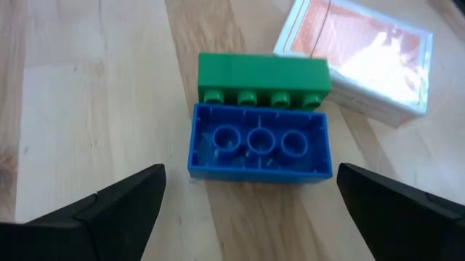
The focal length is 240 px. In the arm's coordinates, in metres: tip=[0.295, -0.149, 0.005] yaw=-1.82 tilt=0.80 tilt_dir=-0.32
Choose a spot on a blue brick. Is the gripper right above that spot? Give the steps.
Blue brick: pixel (261, 146)
Where the gripper would land: (255, 173)
Offset right in the picture ≈ 0.003 m
Offset up in the picture ≈ 0.012 m
Picture right, in the arm's axes = (cos(yaw), sin(yaw)) = (cos(-1.82), sin(-1.82)) = (-0.247, -0.969)
Picture up, in the arm's axes = (-sin(yaw), cos(yaw)) = (0.969, -0.247)
Move = offset right · picture right + offset up · picture up = 0.003 · (-0.247, -0.969) + 0.012 · (0.969, -0.247) = (0.011, -0.006) m
Target = tip + move = (0.295, -0.149) + (0.011, -0.006) = (0.306, -0.155) m
Distance to move = √(0.011² + (-0.006)²) = 0.013 m
Lined up (within 0.02 m)? 0.013 < 0.02, so yes
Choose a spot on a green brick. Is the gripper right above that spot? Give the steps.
Green brick: pixel (263, 75)
Where the gripper would land: (255, 173)
Offset right in the picture ≈ 0.003 m
Offset up in the picture ≈ 0.042 m
Picture right, in the arm's axes = (cos(yaw), sin(yaw)) = (cos(-1.82), sin(-1.82)) = (-0.247, -0.969)
Picture up, in the arm's axes = (-sin(yaw), cos(yaw)) = (0.969, -0.247)
Move = offset right · picture right + offset up · picture up = 0.003 · (-0.247, -0.969) + 0.042 · (0.969, -0.247) = (0.040, -0.013) m
Target = tip + move = (0.295, -0.149) + (0.040, -0.013) = (0.335, -0.162) m
Distance to move = √(0.040² + (-0.013)²) = 0.042 m
Lined up (within 0.02 m)? 0.042 ≥ 0.02, so no
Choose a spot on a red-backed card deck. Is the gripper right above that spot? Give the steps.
Red-backed card deck: pixel (363, 61)
Where the gripper would land: (255, 173)
Offset right in the picture ≈ 0.066 m
Offset up in the picture ≈ 0.066 m
Picture right, in the arm's axes = (cos(yaw), sin(yaw)) = (cos(-1.82), sin(-1.82)) = (-0.247, -0.969)
Picture up, in the arm's axes = (-sin(yaw), cos(yaw)) = (0.969, -0.247)
Move = offset right · picture right + offset up · picture up = 0.066 · (-0.247, -0.969) + 0.066 · (0.969, -0.247) = (0.048, -0.080) m
Target = tip + move = (0.295, -0.149) + (0.048, -0.080) = (0.343, -0.229) m
Distance to move = √(0.048² + (-0.080)²) = 0.093 m
Lined up (within 0.02 m)? 0.093 ≥ 0.02, so no
